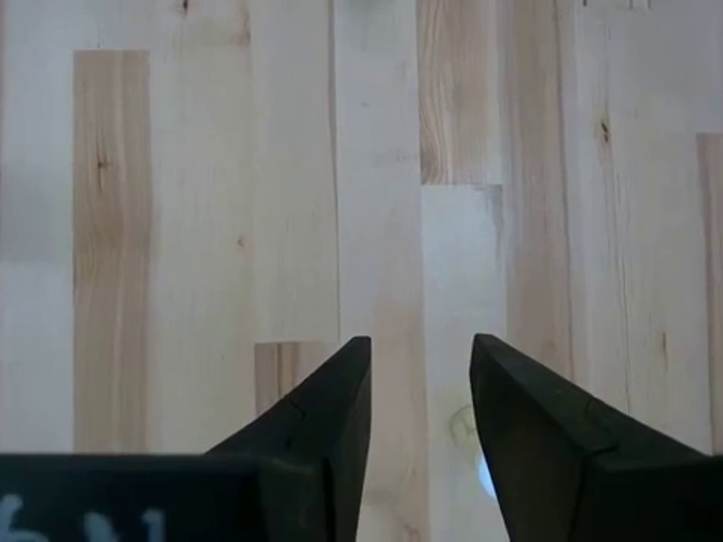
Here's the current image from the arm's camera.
Prompt: What distance is pixel x=443, y=476 from the camera at?
Response: around 0.248 m

Prompt: What distance is pixel x=476, y=515 from the camera at?
Response: around 0.247 m

Prompt: What distance is pixel x=570, y=362 from the camera at?
Response: around 0.253 m

Prompt: What distance is pixel x=615, y=155 from the camera at?
Response: around 0.259 m

